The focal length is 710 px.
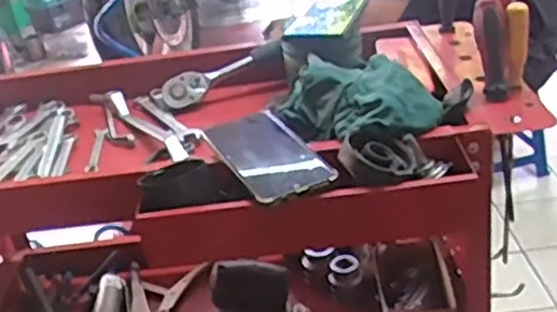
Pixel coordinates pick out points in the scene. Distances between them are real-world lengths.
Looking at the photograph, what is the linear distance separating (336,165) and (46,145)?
38.5cm

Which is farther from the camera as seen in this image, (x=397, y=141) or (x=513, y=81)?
(x=513, y=81)

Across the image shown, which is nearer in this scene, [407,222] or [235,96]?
[407,222]

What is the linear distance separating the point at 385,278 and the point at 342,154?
381 mm

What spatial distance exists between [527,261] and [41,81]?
3.377 feet

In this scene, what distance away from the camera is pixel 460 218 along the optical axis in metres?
0.739

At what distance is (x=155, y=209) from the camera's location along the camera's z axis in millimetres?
641

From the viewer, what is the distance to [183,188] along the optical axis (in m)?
0.646

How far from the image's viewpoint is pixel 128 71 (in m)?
1.009

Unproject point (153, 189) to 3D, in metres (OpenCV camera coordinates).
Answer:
(-0.113, 0.031, 0.645)

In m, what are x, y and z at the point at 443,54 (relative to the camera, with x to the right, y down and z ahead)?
(0.208, -0.128, 0.902)

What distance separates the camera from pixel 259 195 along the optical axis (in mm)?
604

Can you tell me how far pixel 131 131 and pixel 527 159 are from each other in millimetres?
1194

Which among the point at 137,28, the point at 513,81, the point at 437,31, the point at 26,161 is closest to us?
the point at 513,81

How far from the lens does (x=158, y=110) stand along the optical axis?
920mm

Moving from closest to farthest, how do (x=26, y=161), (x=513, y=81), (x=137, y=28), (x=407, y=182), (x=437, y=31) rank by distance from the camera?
1. (x=407, y=182)
2. (x=513, y=81)
3. (x=26, y=161)
4. (x=437, y=31)
5. (x=137, y=28)

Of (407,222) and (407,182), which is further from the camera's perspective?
(407,222)

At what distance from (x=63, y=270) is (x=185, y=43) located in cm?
75.2

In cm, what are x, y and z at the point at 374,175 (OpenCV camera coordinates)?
(8.4, 1.7, 62.4)

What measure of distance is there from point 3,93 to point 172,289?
0.369 metres

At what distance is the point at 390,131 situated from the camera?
65.1 centimetres

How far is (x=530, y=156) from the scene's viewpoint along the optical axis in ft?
5.741

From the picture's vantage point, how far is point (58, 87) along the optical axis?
1002mm
